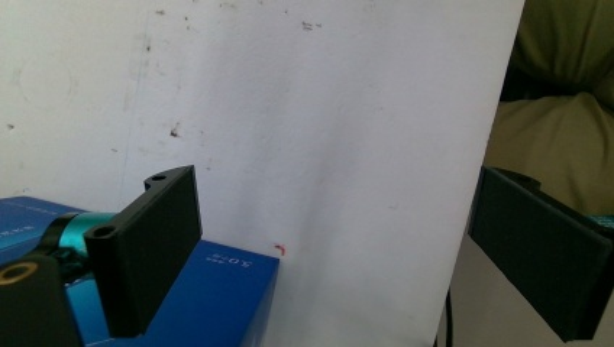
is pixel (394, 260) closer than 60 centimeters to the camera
Yes.

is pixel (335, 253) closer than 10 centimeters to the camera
No.

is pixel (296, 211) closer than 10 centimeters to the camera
No.

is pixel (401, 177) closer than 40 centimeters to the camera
Yes.

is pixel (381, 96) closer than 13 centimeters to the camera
No.

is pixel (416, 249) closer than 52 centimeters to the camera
Yes.

